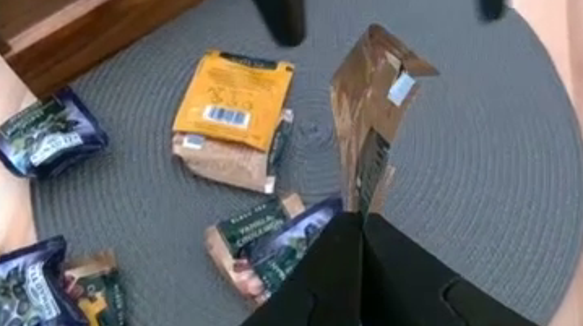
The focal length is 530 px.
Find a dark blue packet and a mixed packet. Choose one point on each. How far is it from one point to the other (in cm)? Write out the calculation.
Dark blue packet: pixel (41, 132), depth: about 33.9 cm
Mixed packet: pixel (267, 239), depth: about 31.8 cm
Gap in the image plane: about 16.2 cm
Depth gap = 33.9 - 31.8 = 2.1 cm
Straight-line distance = sqrt(gap in the image plane^2 + depth gap^2) = sqrt(16.2^2 + 2.1^2) = 16.3 cm
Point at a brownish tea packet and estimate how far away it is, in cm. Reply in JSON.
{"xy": [367, 119], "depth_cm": 11.7}
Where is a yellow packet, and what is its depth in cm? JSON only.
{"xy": [237, 111], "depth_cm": 35.3}
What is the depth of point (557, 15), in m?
0.411
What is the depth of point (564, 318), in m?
0.309
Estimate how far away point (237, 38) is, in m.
0.395
